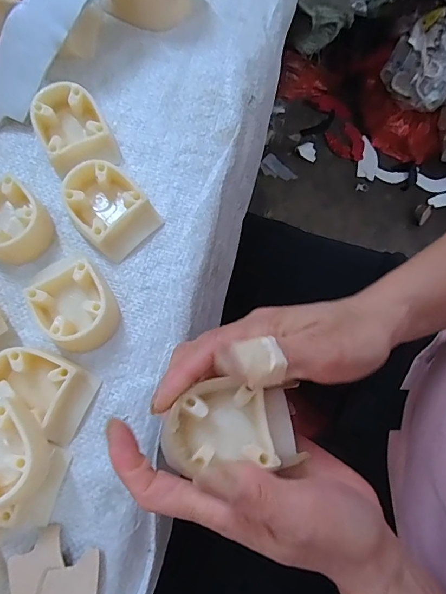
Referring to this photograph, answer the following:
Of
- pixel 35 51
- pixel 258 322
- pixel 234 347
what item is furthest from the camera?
pixel 35 51

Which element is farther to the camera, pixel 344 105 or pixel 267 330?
pixel 344 105

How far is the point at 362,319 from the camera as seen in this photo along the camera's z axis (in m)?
0.211

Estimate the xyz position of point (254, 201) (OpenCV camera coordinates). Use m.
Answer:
(0.079, -0.240, 1.069)

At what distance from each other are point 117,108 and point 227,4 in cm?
12.3

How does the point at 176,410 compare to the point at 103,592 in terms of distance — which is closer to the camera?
the point at 176,410

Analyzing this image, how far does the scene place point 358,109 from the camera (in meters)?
1.150

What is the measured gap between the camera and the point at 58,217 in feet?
0.947

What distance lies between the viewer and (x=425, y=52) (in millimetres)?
949

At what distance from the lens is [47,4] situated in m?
0.282

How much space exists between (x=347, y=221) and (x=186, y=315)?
36.41 inches

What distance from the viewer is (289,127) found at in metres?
1.150

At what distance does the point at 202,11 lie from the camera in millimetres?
334

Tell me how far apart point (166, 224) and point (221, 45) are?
14.9 centimetres

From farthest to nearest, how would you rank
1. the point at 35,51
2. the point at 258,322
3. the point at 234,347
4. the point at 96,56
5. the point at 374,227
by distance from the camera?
the point at 374,227, the point at 96,56, the point at 35,51, the point at 258,322, the point at 234,347

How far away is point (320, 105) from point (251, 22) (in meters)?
0.920

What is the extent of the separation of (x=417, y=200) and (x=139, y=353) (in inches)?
41.48

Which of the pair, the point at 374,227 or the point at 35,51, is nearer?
the point at 35,51

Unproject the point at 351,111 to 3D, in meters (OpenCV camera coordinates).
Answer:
(0.350, -0.499, 1.161)

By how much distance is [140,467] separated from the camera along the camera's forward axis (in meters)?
0.191

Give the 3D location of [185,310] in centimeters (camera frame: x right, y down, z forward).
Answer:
(-2.5, 1.0, 27.4)

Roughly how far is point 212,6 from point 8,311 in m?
0.277

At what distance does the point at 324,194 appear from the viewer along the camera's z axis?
111.6 centimetres
